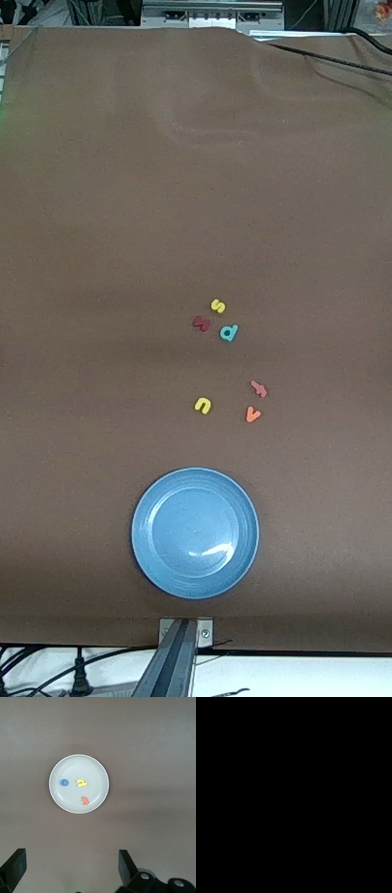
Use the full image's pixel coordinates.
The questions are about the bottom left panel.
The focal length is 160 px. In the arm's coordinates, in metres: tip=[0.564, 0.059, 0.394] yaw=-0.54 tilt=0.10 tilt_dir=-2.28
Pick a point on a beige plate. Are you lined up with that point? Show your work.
Beige plate: at (75, 768)
Spot straight below the gripper: (81, 788)
Gap right in the image ~ -0.021 m
Gap up in the image ~ 0.069 m
Image right, in the arm's axes = (cos(yaw), sin(yaw)) = (cos(-0.54), sin(-0.54)) = (0.858, -0.514)
Image up, in the arm's axes = (-sin(yaw), cos(yaw)) = (0.514, 0.858)
Move = gap right * image right + gap up * image up = -0.021 * (0.858, -0.514) + 0.069 * (0.514, 0.858) = (0.017, 0.070) m
Target = tip + move = (0.564, 0.059) + (0.017, 0.070) = (0.581, 0.129) m
Length of the move = sqrt(0.017**2 + 0.070**2) = 0.072 m
Lined up (within 0.02 m)? 0.072 >= 0.02, so no
